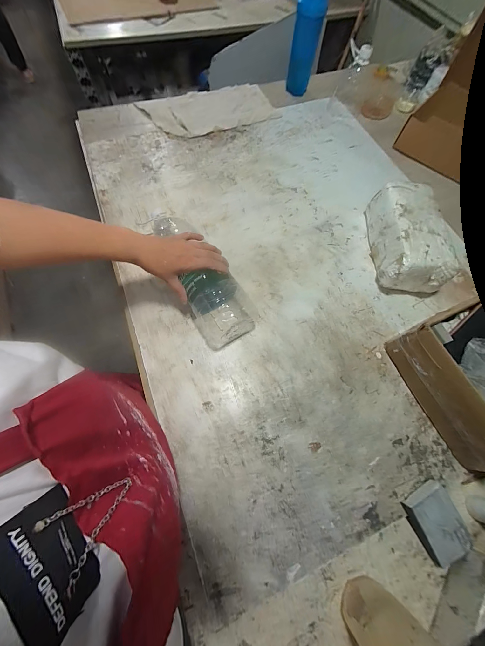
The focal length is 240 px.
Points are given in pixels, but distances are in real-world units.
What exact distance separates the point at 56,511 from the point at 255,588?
357 millimetres

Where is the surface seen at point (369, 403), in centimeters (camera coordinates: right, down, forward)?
(24.4, 15.5, 46.8)

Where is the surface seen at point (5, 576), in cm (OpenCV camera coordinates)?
(-12.7, 13.6, 13.0)

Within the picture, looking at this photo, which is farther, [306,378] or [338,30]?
[338,30]

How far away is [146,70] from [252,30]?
2.452 feet

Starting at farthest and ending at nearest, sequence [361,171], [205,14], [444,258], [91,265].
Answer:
[91,265] → [205,14] → [361,171] → [444,258]

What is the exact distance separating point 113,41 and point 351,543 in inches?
70.99

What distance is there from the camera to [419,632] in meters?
0.278

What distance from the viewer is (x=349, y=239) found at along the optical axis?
24.09 inches

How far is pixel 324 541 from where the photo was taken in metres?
0.384

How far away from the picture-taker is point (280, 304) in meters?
0.532

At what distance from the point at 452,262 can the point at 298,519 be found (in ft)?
1.793

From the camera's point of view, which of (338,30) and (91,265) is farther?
(91,265)

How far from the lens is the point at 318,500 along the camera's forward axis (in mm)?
403

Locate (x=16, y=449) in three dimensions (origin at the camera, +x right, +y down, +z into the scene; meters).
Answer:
(-0.148, 0.083, 0.159)

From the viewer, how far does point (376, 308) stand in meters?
0.545

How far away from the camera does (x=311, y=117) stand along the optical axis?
2.592 ft

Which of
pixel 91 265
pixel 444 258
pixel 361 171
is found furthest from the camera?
pixel 91 265

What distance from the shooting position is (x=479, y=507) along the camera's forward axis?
406mm

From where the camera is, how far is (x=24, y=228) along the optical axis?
0.908 ft

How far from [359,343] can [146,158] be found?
74.1 cm

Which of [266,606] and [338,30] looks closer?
[266,606]

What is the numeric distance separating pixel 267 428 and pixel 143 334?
0.981 ft
